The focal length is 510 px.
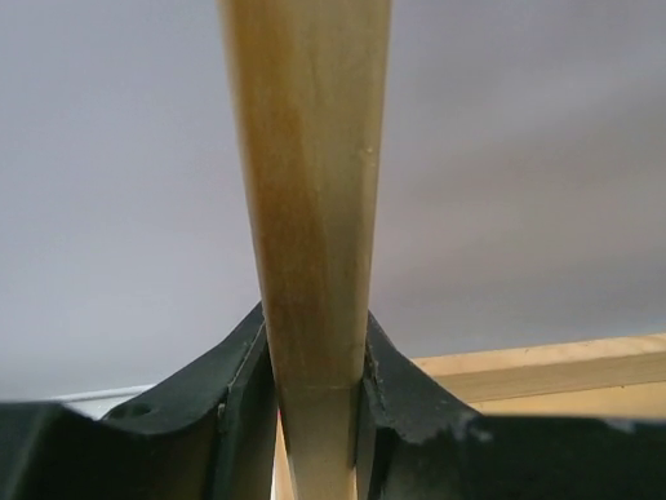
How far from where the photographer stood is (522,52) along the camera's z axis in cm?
24.5

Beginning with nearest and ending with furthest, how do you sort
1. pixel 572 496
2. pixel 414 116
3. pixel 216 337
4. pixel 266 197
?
pixel 572 496 < pixel 266 197 < pixel 414 116 < pixel 216 337

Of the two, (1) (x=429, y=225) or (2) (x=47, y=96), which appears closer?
(2) (x=47, y=96)

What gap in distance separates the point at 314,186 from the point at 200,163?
0.701ft

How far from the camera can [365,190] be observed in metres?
0.07

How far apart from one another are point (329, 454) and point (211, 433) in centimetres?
4.8

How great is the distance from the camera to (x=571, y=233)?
337mm

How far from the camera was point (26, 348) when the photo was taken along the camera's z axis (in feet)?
1.16

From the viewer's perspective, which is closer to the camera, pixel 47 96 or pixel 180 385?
pixel 180 385

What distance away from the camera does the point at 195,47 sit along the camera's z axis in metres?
0.23

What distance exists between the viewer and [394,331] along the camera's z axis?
0.39 metres

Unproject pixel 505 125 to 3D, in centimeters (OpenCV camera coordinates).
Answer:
(9.3, -6.7, 27.3)

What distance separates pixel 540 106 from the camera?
26.7cm

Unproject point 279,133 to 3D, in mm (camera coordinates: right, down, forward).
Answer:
(-7, -15, 67)

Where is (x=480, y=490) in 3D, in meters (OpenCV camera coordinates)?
(0.010, 0.016, 0.033)

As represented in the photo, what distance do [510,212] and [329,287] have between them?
261 millimetres

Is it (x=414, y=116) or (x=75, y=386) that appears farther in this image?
(x=75, y=386)

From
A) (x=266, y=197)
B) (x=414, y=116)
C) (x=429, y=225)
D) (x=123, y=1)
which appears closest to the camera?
(x=266, y=197)

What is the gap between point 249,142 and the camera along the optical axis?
0.07 meters

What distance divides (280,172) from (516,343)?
15.66 inches

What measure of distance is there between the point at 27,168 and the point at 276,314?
23.8cm

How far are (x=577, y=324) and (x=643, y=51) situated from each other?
236mm

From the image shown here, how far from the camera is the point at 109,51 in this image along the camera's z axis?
22.6cm
